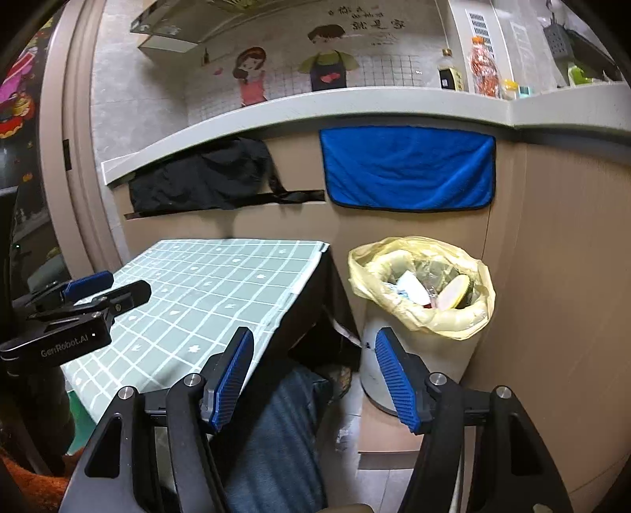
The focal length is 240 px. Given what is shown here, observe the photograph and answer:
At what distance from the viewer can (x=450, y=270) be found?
1.438ft

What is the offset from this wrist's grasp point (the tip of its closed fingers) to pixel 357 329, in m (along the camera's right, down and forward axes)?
(0.117, 0.138, 0.520)

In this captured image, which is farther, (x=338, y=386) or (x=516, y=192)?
(x=338, y=386)

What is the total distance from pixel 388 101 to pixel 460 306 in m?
0.39

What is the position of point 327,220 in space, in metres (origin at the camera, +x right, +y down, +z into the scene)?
(0.028, -0.102, 0.535)

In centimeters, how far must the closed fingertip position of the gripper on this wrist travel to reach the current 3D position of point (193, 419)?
8.2

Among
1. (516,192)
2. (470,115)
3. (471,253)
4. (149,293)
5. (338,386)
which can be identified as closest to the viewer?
(149,293)

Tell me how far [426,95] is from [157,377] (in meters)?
0.61

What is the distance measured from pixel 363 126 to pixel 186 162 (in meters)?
0.47

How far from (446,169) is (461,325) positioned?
295mm

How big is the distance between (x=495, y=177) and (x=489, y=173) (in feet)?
0.07

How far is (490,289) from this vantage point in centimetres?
29.0

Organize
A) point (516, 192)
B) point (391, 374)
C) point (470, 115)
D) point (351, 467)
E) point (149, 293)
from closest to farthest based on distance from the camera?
point (391, 374)
point (149, 293)
point (470, 115)
point (516, 192)
point (351, 467)

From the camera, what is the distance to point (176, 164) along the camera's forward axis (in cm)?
57.4

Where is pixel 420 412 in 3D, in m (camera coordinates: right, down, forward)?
(0.035, 0.048, 0.064)

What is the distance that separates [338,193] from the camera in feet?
1.59

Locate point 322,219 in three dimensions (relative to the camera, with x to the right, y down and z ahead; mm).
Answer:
(19, -104, 537)

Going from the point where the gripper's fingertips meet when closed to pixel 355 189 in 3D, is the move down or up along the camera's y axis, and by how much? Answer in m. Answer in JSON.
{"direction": "up", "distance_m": 0.192}

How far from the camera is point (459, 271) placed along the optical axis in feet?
1.37

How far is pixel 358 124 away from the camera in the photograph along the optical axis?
0.41 m

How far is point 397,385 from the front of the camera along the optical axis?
0.09 meters

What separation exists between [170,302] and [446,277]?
0.55 meters

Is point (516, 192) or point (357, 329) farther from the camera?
point (357, 329)

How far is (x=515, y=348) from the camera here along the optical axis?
0.33 m

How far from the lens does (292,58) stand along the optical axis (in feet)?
2.62

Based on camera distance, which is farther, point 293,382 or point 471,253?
point 471,253

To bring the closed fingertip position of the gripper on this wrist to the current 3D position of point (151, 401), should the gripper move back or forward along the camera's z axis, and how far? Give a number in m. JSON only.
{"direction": "back", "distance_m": 0.065}
